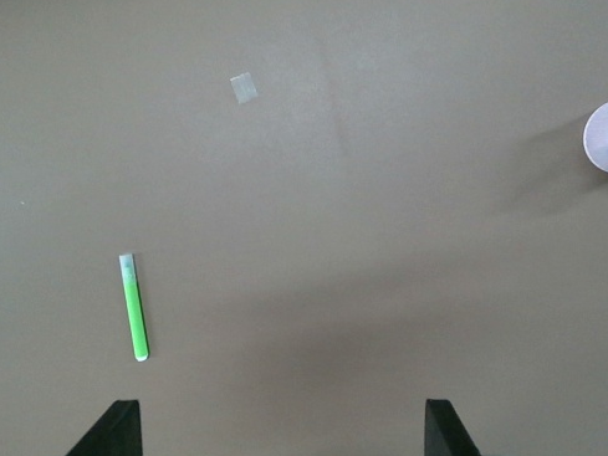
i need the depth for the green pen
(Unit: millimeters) 587
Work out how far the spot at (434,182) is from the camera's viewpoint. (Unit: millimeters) 547
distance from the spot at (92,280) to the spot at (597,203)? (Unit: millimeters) 601
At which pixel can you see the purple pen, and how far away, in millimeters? not found
